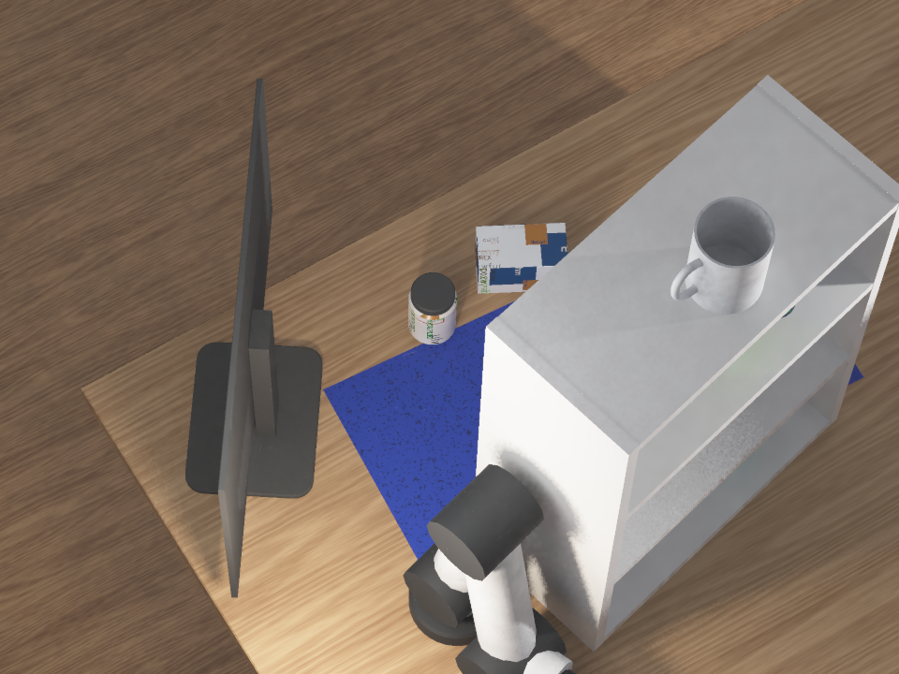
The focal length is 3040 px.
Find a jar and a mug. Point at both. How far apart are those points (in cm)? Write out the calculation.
Jar: at (432, 308), depth ≈ 402.3 cm
Mug: at (727, 256), depth ≈ 346.3 cm
Gap across the image ≈ 34.4 cm
Depth gap = 402.3 - 346.3 = 56.0 cm
Straight-line distance = √(gap across the image² + depth gap²) = √(34.4² + 56.0²) = 65.7 cm
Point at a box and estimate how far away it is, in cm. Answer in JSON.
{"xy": [517, 255], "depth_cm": 409.2}
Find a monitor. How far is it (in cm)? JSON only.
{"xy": [257, 385], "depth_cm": 389.0}
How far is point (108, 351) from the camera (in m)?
5.140
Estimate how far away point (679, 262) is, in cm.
346.3
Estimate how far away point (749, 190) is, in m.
3.506
